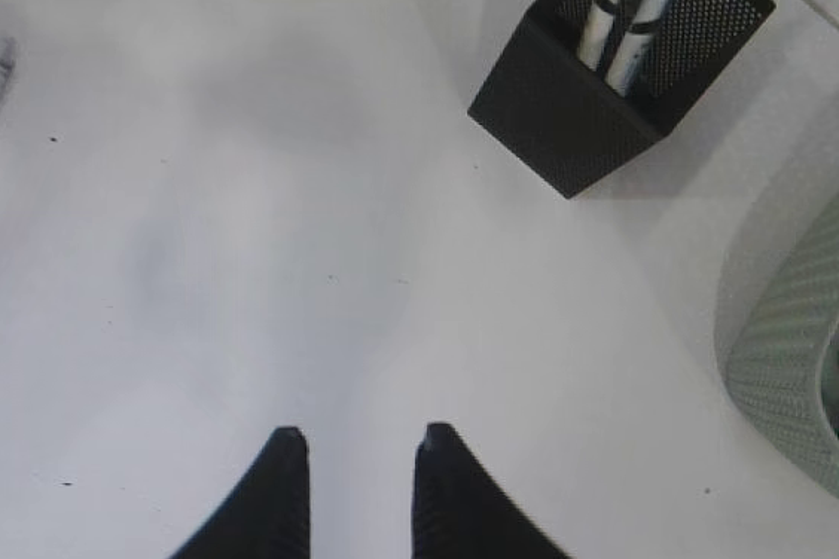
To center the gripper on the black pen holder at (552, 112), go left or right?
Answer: right
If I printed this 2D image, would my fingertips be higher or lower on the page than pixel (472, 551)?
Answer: higher
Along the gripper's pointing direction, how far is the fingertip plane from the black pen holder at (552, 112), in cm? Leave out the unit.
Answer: 21.4
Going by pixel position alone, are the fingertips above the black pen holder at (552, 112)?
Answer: no
